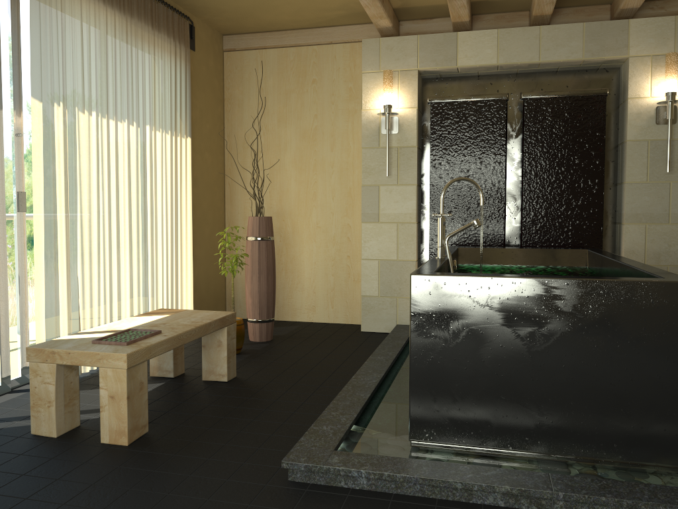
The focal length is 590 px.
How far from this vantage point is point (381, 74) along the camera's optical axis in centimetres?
480

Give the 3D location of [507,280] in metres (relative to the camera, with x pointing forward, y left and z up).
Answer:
(2.33, -0.67, -0.14)

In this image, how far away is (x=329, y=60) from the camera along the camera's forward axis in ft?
17.2

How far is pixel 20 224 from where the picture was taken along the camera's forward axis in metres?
3.39

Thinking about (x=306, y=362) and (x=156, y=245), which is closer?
(x=306, y=362)

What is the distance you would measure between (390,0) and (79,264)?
9.90ft

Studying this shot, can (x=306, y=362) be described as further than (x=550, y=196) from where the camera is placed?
No

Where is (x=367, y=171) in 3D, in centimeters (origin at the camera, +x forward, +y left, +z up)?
(487, -23, 62)

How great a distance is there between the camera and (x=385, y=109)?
4.68 meters

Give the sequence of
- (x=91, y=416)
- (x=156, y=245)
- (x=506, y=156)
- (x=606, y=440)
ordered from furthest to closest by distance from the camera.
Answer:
(x=506, y=156) > (x=156, y=245) > (x=91, y=416) > (x=606, y=440)

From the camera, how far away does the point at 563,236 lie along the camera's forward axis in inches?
178

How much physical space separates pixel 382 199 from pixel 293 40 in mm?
1719

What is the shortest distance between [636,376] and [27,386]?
317cm

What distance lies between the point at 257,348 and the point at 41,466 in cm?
212

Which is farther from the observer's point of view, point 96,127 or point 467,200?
point 467,200

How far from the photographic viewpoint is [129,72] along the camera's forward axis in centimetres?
400

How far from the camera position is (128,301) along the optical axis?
13.3ft

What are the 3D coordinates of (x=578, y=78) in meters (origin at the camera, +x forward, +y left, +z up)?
(4.71, -1.92, 1.34)

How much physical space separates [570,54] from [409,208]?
65.9 inches

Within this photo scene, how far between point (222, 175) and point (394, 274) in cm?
190

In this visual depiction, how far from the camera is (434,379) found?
7.95 ft

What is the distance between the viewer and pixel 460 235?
473cm

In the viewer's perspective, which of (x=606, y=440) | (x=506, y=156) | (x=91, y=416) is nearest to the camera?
(x=606, y=440)
